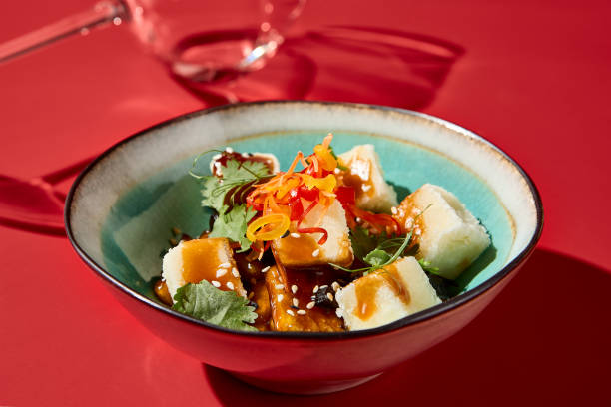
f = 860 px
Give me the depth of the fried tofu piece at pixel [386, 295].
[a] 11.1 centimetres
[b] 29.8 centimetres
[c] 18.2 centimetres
b
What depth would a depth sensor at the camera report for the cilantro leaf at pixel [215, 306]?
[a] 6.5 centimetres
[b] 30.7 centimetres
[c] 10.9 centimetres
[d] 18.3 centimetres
b
